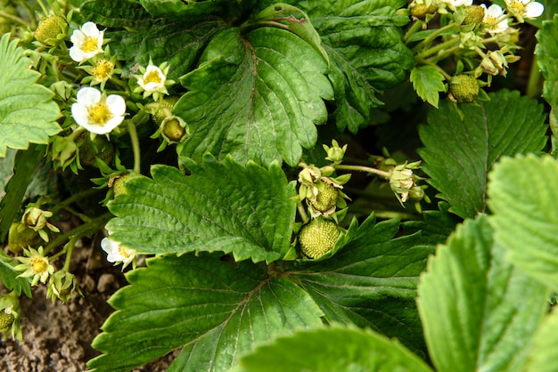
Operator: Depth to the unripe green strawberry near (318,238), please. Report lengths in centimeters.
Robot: It's roughly 39.4 cm from the lens.
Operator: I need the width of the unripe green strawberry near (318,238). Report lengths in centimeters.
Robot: Close to 1.9 cm.
